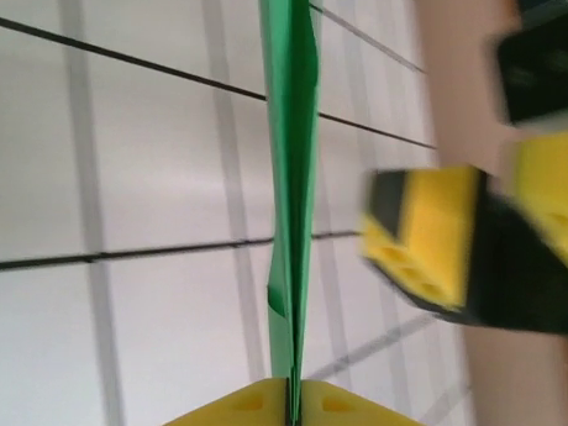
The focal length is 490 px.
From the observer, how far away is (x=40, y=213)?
201mm

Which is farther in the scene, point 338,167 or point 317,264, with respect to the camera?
point 338,167

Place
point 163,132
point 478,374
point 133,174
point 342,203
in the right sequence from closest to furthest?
1. point 133,174
2. point 163,132
3. point 342,203
4. point 478,374

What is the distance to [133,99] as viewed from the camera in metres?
0.251

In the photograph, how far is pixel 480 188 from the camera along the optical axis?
0.199m

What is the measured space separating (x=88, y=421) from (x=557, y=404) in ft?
2.049

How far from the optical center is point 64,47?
22.3 cm

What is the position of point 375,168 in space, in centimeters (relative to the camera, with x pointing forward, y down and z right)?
(47.9, -4.3, 9.0)

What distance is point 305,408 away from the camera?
3.04 inches

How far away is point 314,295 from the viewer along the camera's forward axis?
1.170ft

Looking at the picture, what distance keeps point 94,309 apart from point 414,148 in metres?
0.449

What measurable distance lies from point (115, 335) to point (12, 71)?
0.397 feet

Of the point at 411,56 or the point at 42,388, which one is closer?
the point at 42,388

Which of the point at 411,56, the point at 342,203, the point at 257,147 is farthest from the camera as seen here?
the point at 411,56

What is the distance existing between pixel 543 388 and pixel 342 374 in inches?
15.90

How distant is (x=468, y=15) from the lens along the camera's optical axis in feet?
2.234

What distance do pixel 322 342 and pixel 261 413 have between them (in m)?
0.288

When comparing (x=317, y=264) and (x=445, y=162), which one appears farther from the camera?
(x=445, y=162)

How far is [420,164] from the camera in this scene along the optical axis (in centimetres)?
58.4

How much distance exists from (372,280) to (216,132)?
0.695 feet

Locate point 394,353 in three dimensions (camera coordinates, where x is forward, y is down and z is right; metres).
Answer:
(0.451, 0.131, 0.103)

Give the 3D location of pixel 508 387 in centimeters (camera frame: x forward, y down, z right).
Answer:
(65.1, 23.6, 30.4)

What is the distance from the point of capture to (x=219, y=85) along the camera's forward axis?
30.7 cm
